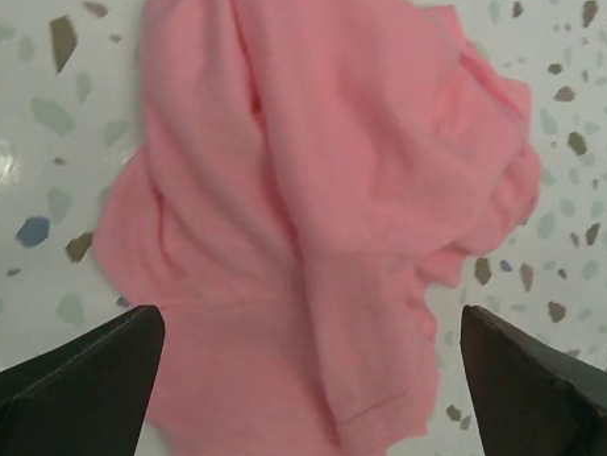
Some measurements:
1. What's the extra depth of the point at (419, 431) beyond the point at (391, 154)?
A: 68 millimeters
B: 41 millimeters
A
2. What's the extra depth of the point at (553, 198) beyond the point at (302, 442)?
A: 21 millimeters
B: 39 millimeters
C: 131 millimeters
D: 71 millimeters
D
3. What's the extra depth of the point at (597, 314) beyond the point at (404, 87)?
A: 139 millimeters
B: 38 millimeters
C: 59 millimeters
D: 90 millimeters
A
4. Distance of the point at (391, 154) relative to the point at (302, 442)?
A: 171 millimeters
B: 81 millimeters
A
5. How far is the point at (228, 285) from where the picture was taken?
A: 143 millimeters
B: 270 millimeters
B
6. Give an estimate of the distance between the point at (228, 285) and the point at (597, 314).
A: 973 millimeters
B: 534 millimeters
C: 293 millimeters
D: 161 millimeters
C
